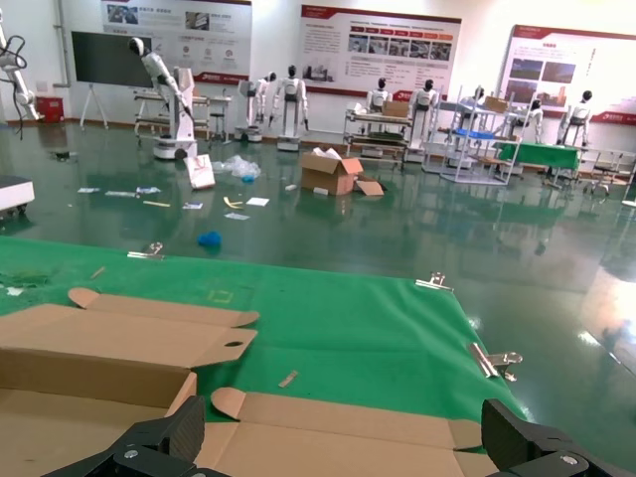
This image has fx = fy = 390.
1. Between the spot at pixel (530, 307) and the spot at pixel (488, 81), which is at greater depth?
the spot at pixel (488, 81)
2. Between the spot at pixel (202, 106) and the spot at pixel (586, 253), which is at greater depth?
the spot at pixel (202, 106)
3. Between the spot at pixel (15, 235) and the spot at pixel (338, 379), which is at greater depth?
the spot at pixel (15, 235)
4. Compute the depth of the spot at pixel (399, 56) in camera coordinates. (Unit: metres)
approximately 6.6 m
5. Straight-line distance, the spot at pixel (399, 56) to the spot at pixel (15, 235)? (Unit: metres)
approximately 6.1 m
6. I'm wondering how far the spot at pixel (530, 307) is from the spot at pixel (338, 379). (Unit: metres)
approximately 2.4 m
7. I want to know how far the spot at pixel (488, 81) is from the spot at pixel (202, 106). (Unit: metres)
approximately 5.0 m
